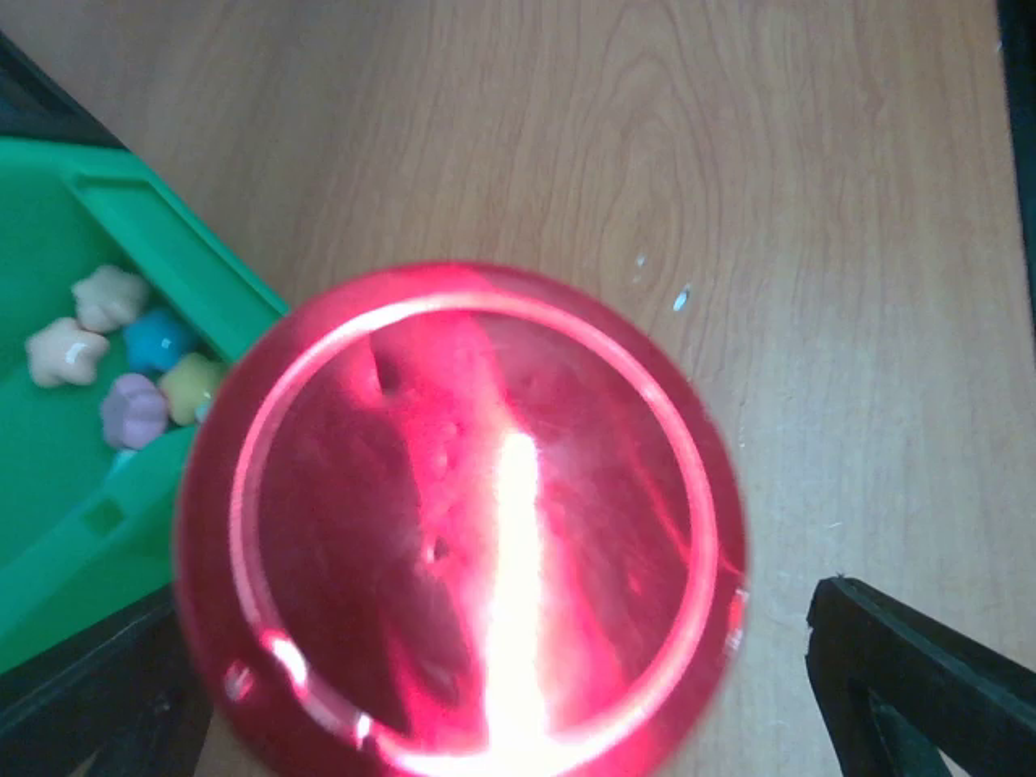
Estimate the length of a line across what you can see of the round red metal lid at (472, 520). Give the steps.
Physical size ≈ 6.1 cm
Edge pixels: (178, 520), (742, 520)
Size in the image = 742 − 178 = 564 px
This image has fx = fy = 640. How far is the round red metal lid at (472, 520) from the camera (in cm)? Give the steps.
Depth = focal length × physical size ÷ size in the image = 640 × 6.1 ÷ 564 = 6.9 cm
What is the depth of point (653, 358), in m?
0.08
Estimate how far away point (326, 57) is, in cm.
24.9
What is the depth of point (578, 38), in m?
0.25
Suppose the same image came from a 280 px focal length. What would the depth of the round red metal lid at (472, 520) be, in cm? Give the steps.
Depth = focal length × physical size ÷ size in the image = 280 × 6.1 ÷ 564 = 3.0 cm
